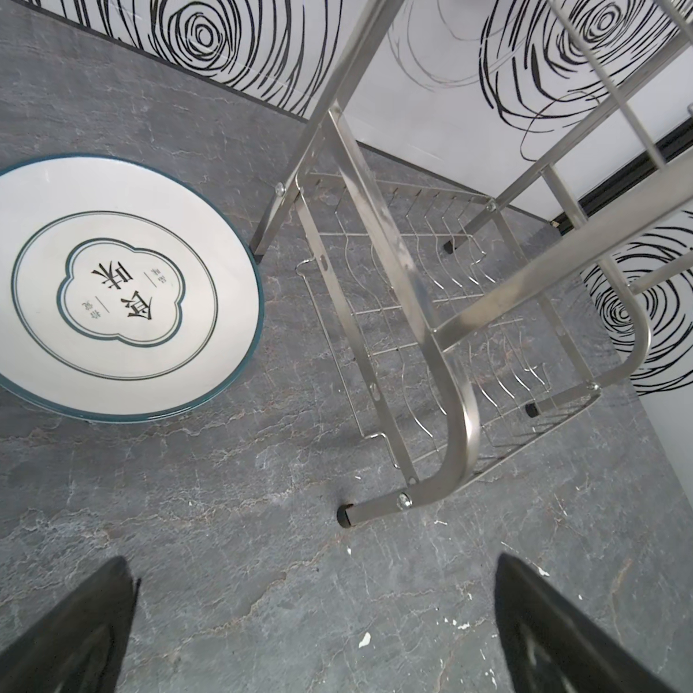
Q: Please give the horizontal and the vertical move that line up the jaws with the rack @ <464, 316>. Tell me briefly.
A: Slide 7 cm right and 2 cm up.
Q: Move the jaws to point at the plate @ <98, 282>: how far each way? Tell me briefly.
A: I'd say 15 cm left and 0 cm up.
Q: Tell me whether the jaws would still fall short of the plate @ <98, 282> once pushed 10 cm along their axis.
A: Yes
Q: tcp to the rack @ <464, 316> along the approach axis, how far
Tell me briefly.
A: The rack @ <464, 316> is 11 cm ahead.
